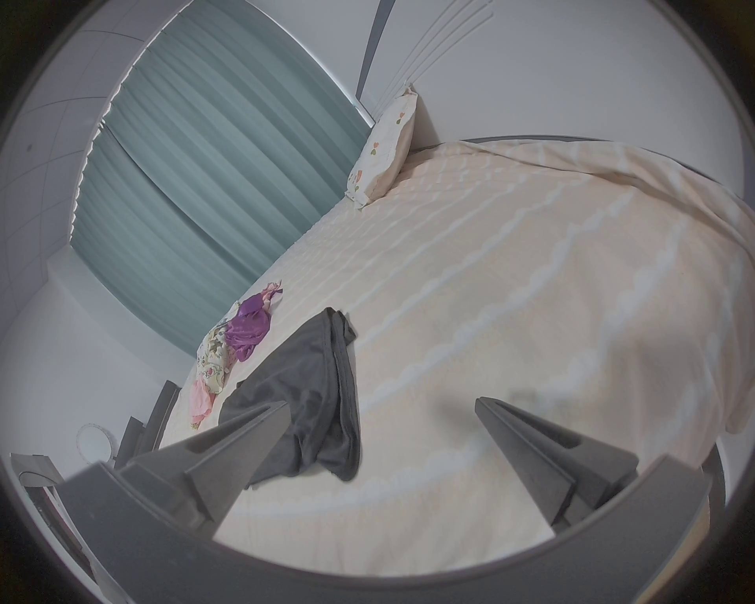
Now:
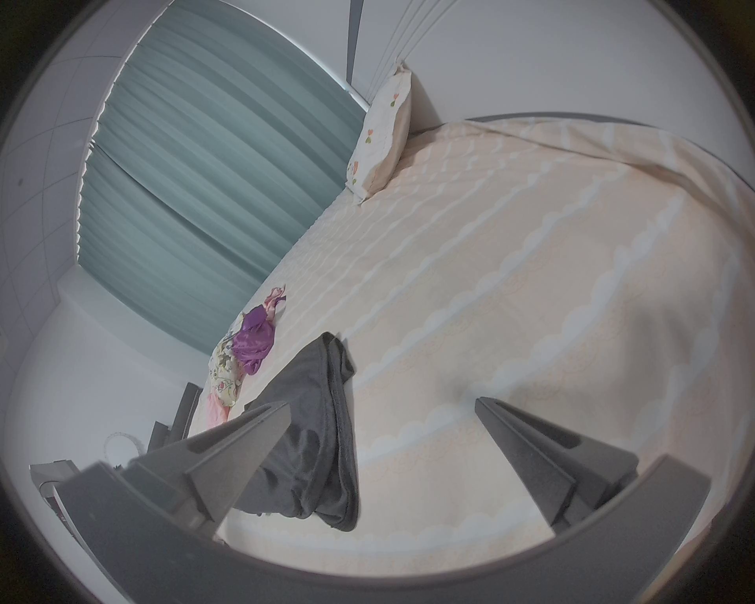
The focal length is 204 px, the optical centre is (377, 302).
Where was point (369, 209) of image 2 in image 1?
[369, 212]
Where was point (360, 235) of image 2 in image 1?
[361, 233]
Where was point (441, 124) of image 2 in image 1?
[439, 143]
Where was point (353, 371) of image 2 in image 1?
[355, 335]
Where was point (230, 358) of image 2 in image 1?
[222, 344]
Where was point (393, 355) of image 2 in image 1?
[393, 317]
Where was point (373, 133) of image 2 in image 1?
[378, 146]
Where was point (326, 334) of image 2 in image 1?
[329, 309]
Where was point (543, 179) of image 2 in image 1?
[520, 187]
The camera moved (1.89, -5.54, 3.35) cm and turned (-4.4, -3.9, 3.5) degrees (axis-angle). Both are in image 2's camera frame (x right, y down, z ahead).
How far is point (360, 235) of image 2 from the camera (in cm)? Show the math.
Match in image 1: (361, 233)
Lens distortion: small
With the camera's turn undone = (361, 233) rotated by (4.4, 3.9, -3.5) degrees = (370, 216)
Parallax in y = 216 - 235 = -19 px
Pixels from centre = 216 - 302 = -86 px
Depth = (focal length * move down - pixels from centre * move ahead) / parallax = (204 * (-5.54) - (-86) * 3.35) / (-19) = (-1130.16 - (-288.1)) / (-19) = -842.06 / (-19) = 44.3 cm
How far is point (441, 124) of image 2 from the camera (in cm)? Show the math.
Match in image 1: (439, 143)
Lens distortion: too large to triangulate
Depth by eye ~ 47.1 cm
